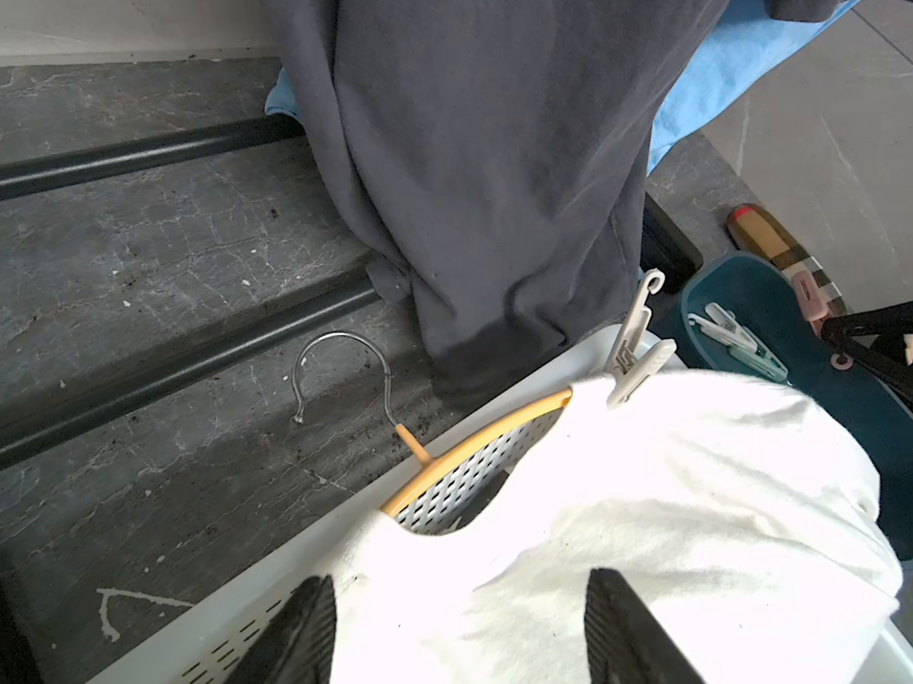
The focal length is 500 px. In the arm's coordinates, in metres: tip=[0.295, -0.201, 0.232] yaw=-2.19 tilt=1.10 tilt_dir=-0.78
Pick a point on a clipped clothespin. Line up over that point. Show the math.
Clipped clothespin: pixel (637, 362)
Going straight down, the gripper lands at: (366, 649)
Gap right in the image: about 0.118 m
Gap up in the image: about 0.116 m
Image right, in the arm's axes = (cos(yaw), sin(yaw)) = (cos(-2.19), sin(-2.19)) = (-0.580, -0.814)
Image up, in the arm's axes = (-sin(yaw), cos(yaw)) = (0.814, -0.580)
Move = gap right * image right + gap up * image up = 0.118 * (-0.580, -0.814) + 0.116 * (0.814, -0.580) = (0.026, -0.163) m
Target = tip + move = (0.295, -0.201) + (0.026, -0.163) = (0.321, -0.364) m
Distance to move = sqrt(0.026^2 + (-0.163)^2) = 0.165 m
Lined up already (within 0.02 m)? 0.165 >= 0.02, so no
